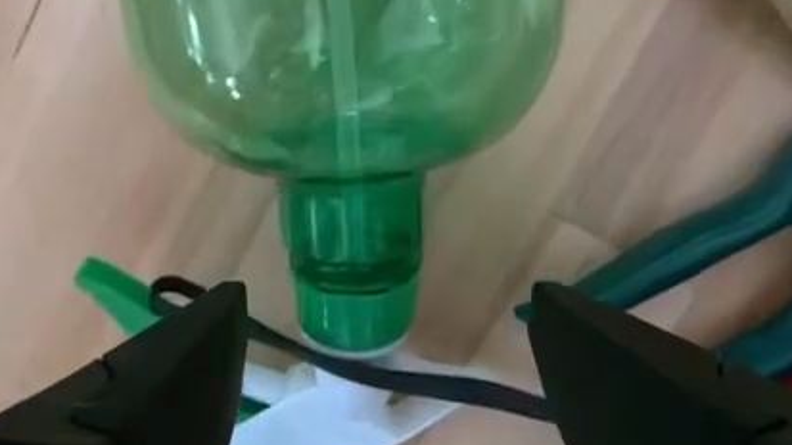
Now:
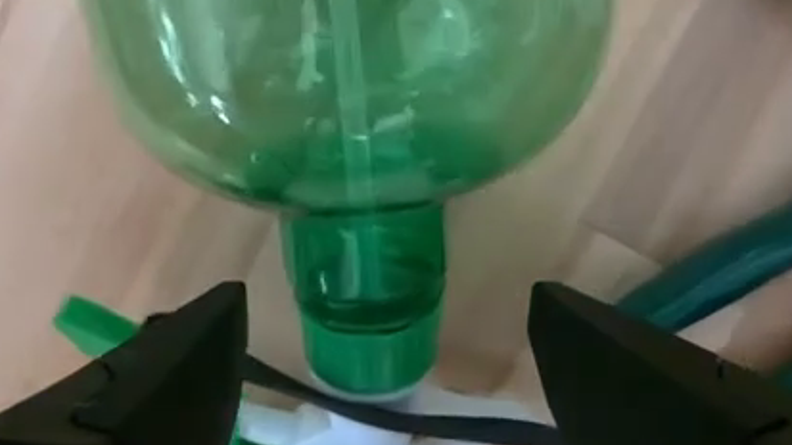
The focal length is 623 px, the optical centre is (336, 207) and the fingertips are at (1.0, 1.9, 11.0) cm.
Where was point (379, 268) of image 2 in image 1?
[365, 234]
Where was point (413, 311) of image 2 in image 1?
[394, 275]
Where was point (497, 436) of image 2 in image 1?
[470, 396]
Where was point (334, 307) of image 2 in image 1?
[325, 270]
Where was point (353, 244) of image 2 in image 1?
[342, 211]
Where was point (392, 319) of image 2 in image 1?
[375, 281]
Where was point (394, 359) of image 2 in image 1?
[376, 319]
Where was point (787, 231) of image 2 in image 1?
[728, 221]
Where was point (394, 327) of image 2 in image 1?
[376, 289]
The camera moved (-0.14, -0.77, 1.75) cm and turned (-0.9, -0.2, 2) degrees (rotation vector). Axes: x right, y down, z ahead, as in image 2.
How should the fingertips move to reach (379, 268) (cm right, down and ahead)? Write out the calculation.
Match in image 1: (365, 234)
Lens distortion: small
Corrected for the turn = (365, 234) rotated by (0.9, 0.2, -2) degrees = (368, 223)
Parallax in y = 223 - 268 = -45 px
Pixels from centre = 223 - 207 = 16 px
Depth = (focal length * move down - pixels from centre * move ahead) / parallax = (623 * (-0.77) - 16 * 1.75) / (-45) = (-479.71 - 28) / (-45) = -507.71 / (-45) = 11.3 cm
Right of the camera = (x - centre x) * depth / focal length = (379 - 336) * 11.3 / 623 = 0.8 cm
Down from the camera = (y - centre y) * depth / focal length = (268 - 207) * 11.3 / 623 = 1.1 cm
Offset = (right, down, depth) - fingertips = (0.8, 1.1, 11.3) - (1.0, 1.9, 11.0) = (-0.2, -0.8, 0.3) cm
Between the fingers? maybe
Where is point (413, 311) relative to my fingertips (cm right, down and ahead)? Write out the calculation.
Match in image 1: (394, 275)
Lens distortion: small
Corrected for the turn = (394, 275) rotated by (0.9, 0.2, -2) degrees = (398, 263)
Parallax in y = 263 - 311 = -48 px
Pixels from centre = 263 - 207 = 56 px
Depth = (focal length * move down - pixels from centre * move ahead) / parallax = (623 * (-0.77) - 56 * 1.75) / (-48) = (-479.71 - 98) / (-48) = -577.71 / (-48) = 12.0 cm
Right of the camera = (x - centre x) * depth / focal length = (413 - 336) * 12.0 / 623 = 1.5 cm
Down from the camera = (y - centre y) * depth / focal length = (311 - 207) * 12.0 / 623 = 2.0 cm
Offset = (right, down, depth) - fingertips = (1.5, 2.0, 12.0) - (1.0, 1.9, 11.0) = (0.5, 0.1, 1.0) cm
Between the fingers? maybe
